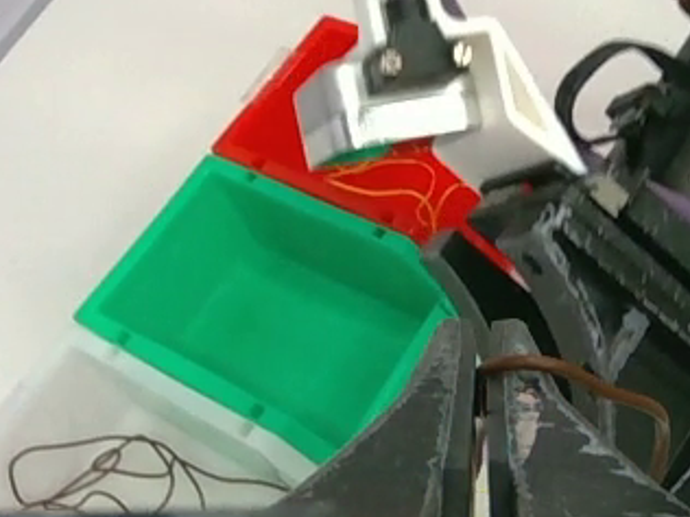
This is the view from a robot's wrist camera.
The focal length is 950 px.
**Question:** what depth is the spot at pixel <291, 145> at
Answer in a sentence.
**Answer:** The spot at pixel <291, 145> appears at a camera distance of 60 cm.

**Question:** Give an estimate of the distance between the spot at pixel <553, 40> and the spot at pixel <374, 347>. Answer in a sentence.
**Answer:** As the crow flies, the spot at pixel <553, 40> to the spot at pixel <374, 347> is 26 cm.

**Question:** the spot at pixel <258, 18> further from lens than the spot at pixel <374, 347>
True or false?
**Answer:** True

**Question:** Is the gap between the camera and the spot at pixel <544, 149> smaller than 10 cm? True or false?
**Answer:** False

**Question:** Which is the closer of the two, the spot at pixel <553, 40> or the spot at pixel <420, 110>? Answer in a sentence.
**Answer:** Of the two, the spot at pixel <553, 40> and the spot at pixel <420, 110>, the one nearest the camera is the spot at pixel <420, 110>.

**Question:** Tell me the distance from the camera to the spot at pixel <132, 371>. Answer in a sentence.
**Answer:** The spot at pixel <132, 371> appears at a camera distance of 50 cm.

**Question:** How far is it from the spot at pixel <258, 18> over to the spot at pixel <132, 371>? Answer in a sentence.
**Answer:** The Euclidean distance from the spot at pixel <258, 18> to the spot at pixel <132, 371> measures 33 cm.

